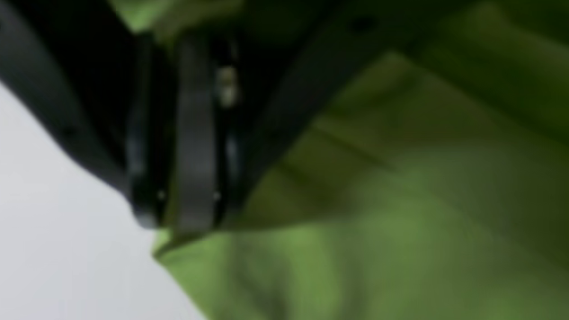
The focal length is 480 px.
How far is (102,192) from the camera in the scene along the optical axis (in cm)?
14.3

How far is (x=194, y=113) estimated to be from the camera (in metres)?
0.09

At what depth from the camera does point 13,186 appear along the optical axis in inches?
5.29

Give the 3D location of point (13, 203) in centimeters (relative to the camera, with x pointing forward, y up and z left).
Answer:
(13.4, -1.4, 8.3)

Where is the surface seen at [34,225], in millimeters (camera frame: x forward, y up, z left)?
(135, -20, 76)

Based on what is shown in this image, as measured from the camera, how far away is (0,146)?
0.441 ft

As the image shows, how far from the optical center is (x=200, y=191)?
93mm

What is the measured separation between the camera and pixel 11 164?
5.31 inches

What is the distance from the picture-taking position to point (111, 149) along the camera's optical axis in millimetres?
84

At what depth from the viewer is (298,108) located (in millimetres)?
76

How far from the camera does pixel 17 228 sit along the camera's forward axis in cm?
13.4

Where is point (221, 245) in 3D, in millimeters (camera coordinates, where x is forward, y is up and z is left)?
(145, -26, 18)
